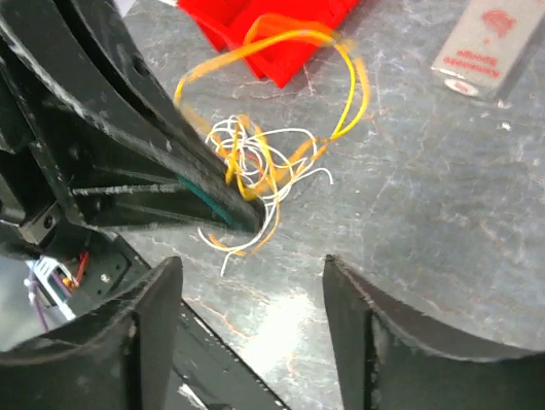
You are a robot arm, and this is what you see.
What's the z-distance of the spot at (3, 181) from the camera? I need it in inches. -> 6.0 inches.
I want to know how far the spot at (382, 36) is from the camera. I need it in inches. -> 19.1 inches.
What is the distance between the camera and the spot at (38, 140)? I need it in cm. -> 14.6 centimetres.
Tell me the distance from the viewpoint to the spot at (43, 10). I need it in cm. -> 12.5 centimetres.
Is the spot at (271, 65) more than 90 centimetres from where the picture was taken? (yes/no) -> No.
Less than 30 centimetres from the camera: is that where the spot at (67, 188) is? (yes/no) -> Yes.
